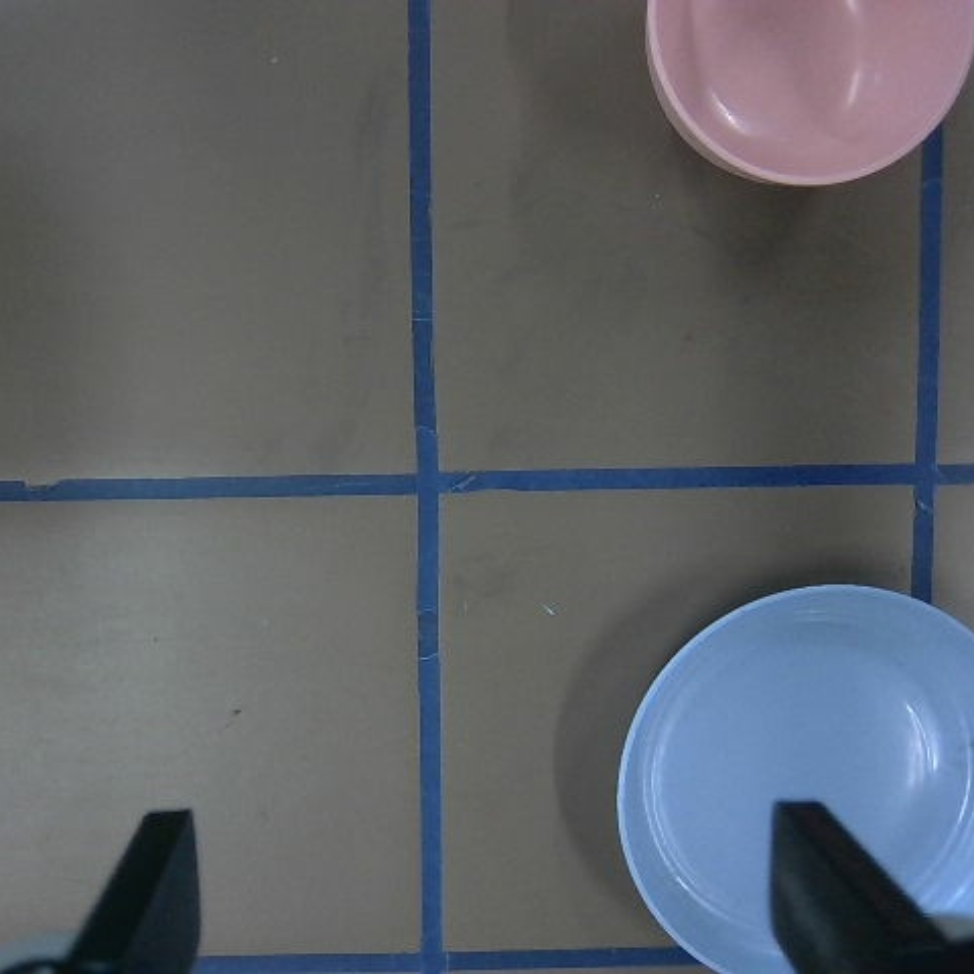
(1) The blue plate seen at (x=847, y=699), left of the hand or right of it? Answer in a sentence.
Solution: The blue plate seen at (x=847, y=699) is positioned to the gripper's right.
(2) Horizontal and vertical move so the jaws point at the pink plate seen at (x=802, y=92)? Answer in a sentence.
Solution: You point straight at the pink plate seen at (x=802, y=92) after moving 0.17 m to the right and 0.21 m up.
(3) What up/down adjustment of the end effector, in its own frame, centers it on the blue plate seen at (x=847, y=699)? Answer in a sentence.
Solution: The up/down offset of the blue plate seen at (x=847, y=699) from the tool axis, in the gripper's frame, is 0.07 m down.
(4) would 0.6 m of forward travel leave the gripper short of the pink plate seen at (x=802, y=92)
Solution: No.
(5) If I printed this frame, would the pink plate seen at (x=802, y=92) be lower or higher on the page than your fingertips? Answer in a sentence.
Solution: The pink plate seen at (x=802, y=92) is higher in the frame.
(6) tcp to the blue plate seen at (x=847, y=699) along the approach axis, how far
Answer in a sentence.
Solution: Only counting the approach direction, the blue plate seen at (x=847, y=699) is forward of the fingertip plane by 0.29 m.
